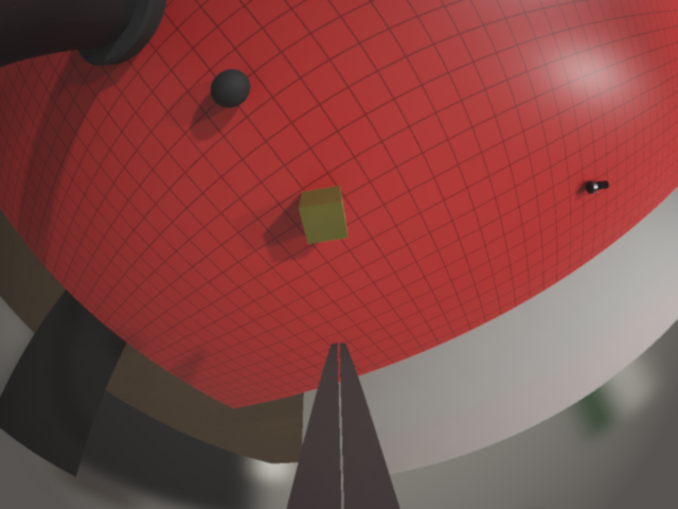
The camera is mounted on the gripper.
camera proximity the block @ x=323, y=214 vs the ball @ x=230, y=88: The ball.
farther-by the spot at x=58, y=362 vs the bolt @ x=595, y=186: 0.71 m.
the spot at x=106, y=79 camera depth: 0.13 m.
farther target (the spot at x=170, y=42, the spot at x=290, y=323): The spot at x=290, y=323.
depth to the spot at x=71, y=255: 0.24 m.
